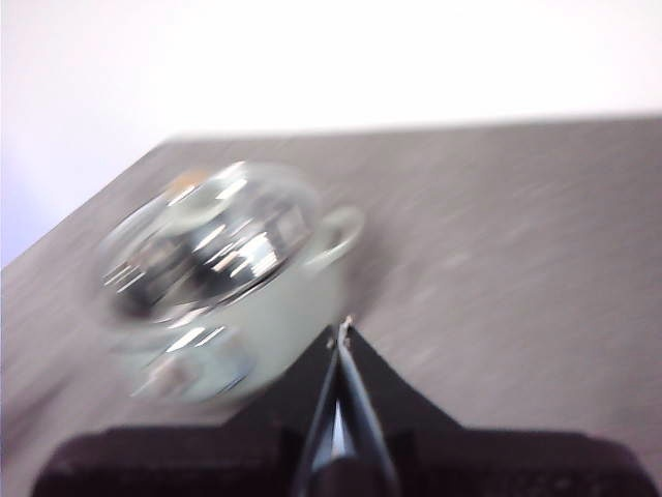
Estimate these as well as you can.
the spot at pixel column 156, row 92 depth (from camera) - 100 centimetres
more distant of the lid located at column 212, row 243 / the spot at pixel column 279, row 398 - The lid located at column 212, row 243
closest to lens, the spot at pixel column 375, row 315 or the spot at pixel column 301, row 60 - The spot at pixel column 375, row 315
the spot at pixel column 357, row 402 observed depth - 10 centimetres
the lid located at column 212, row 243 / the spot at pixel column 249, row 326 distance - 18 centimetres
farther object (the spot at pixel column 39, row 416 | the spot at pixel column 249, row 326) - The spot at pixel column 39, row 416
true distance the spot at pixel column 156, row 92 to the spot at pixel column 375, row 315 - 76 centimetres
